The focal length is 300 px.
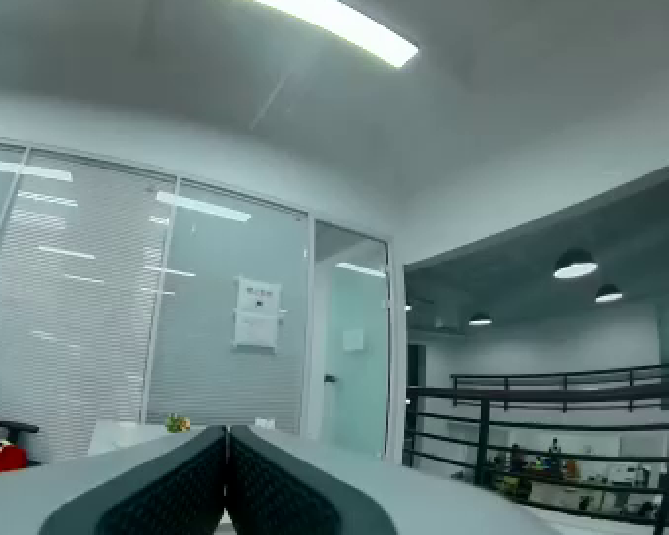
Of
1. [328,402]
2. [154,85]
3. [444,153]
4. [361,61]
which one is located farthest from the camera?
[328,402]

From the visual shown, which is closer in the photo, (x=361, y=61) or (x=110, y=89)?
(x=110, y=89)

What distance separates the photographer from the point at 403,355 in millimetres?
2701

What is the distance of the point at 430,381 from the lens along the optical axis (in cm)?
610.9

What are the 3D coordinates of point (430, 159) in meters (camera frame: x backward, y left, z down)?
(-2.893, -0.948, -1.018)

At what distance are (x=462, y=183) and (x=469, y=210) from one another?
262 millimetres

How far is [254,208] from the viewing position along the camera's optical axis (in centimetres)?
212.7

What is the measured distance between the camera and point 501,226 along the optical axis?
2272mm

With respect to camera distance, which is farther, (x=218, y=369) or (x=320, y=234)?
(x=320, y=234)

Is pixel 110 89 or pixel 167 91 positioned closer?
pixel 110 89

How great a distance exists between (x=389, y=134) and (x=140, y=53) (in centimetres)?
255.1

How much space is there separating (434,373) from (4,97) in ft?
24.833

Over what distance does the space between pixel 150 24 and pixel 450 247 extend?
309.9cm

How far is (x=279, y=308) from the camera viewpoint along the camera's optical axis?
2.047 m

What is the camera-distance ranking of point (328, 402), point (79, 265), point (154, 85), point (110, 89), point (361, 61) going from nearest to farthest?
point (79, 265) < point (110, 89) < point (154, 85) < point (361, 61) < point (328, 402)

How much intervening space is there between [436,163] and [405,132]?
63.6 cm

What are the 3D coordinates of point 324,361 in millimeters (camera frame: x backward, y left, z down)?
(-3180, 77, 1015)

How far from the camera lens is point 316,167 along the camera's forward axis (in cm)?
261.0

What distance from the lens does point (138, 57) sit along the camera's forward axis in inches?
70.82

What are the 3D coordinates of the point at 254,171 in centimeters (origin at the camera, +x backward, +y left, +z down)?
(-220.6, 59.2, -75.8)

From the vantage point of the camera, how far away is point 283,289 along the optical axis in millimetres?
2112

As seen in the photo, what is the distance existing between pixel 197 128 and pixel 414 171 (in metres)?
2.092

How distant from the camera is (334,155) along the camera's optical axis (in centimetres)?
278.2
